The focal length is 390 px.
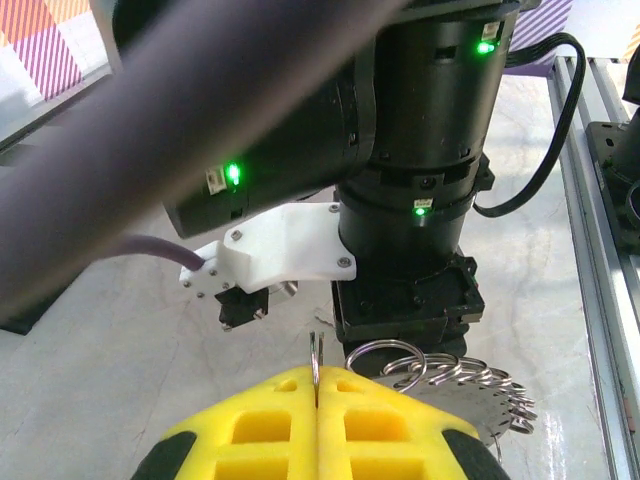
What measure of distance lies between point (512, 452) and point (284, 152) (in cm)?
21.4

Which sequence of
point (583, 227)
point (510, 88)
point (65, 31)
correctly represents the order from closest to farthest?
point (583, 227), point (510, 88), point (65, 31)

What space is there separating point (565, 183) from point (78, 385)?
1.460 ft

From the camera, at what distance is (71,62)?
647 millimetres

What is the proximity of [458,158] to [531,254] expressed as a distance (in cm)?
22.5

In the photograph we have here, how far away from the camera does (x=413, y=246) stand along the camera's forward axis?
0.508ft

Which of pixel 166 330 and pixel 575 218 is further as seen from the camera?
pixel 575 218

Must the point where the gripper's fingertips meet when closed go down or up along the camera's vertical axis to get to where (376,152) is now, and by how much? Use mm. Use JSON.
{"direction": "up", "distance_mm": 65}

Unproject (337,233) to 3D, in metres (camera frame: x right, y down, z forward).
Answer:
(0.010, -0.004, 0.177)

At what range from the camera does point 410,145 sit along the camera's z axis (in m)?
0.125

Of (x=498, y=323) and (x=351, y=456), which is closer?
(x=351, y=456)

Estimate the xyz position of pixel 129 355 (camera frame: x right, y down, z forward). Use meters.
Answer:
(-0.130, 0.080, 0.273)

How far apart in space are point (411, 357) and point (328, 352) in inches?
4.41

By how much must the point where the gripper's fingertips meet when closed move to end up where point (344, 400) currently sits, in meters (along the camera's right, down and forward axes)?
(0.005, -0.005, -0.019)

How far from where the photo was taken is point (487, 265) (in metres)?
0.308

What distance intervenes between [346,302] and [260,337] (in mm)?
130

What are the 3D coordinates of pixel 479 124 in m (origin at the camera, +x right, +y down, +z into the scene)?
(0.053, -0.038, 0.126)

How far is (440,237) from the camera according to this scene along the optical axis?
0.155 m

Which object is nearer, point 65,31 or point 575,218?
point 575,218

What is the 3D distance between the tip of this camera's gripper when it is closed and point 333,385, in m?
0.014

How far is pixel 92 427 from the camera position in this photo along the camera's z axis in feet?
0.784

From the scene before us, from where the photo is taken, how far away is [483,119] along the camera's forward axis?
0.125 metres

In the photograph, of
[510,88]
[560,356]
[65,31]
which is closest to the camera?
[560,356]

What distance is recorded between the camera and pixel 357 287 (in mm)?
169

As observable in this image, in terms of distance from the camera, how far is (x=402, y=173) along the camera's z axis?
13.3cm

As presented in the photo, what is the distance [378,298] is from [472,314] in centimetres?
4.0

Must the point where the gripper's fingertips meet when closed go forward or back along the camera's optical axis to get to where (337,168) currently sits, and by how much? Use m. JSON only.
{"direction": "forward", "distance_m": 0.019}
